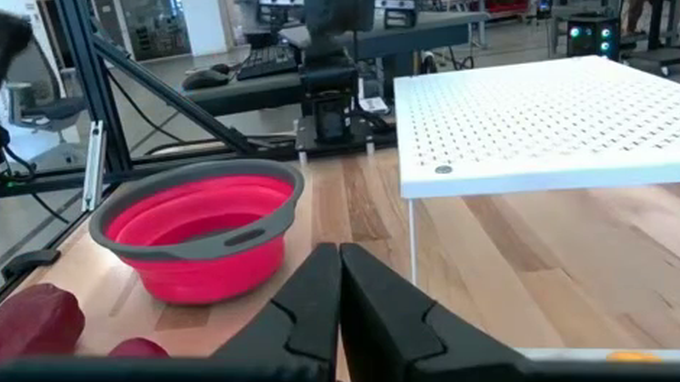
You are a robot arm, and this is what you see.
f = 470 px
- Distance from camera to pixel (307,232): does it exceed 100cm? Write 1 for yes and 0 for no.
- 0
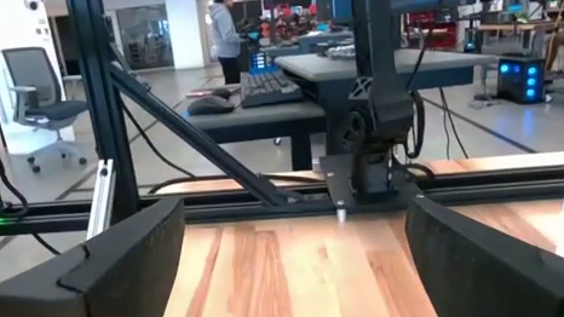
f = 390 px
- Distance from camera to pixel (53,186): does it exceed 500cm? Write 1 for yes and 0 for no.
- 0
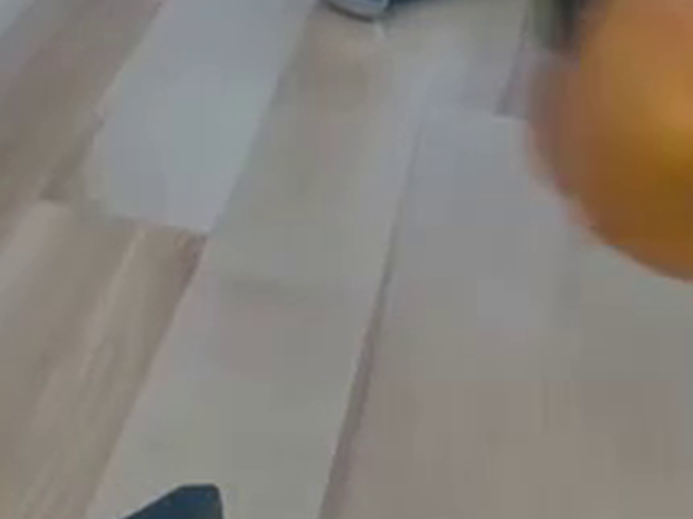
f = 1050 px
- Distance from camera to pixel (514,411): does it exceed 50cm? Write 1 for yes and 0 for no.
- 0
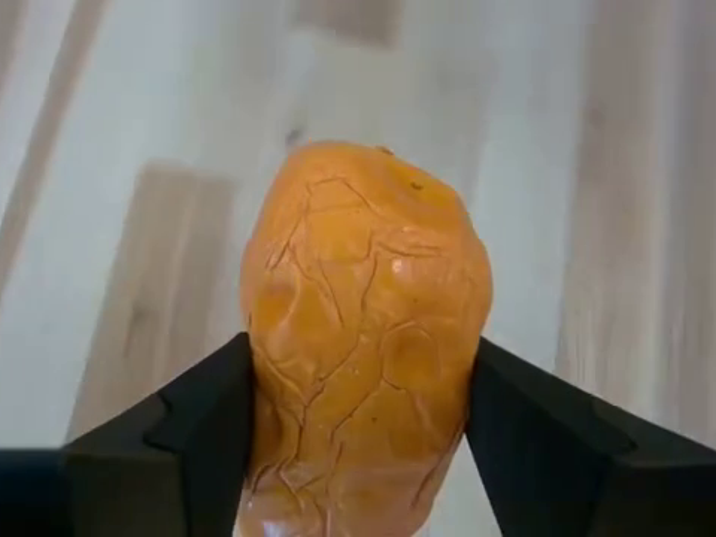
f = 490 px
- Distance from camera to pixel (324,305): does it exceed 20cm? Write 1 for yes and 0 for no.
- 0
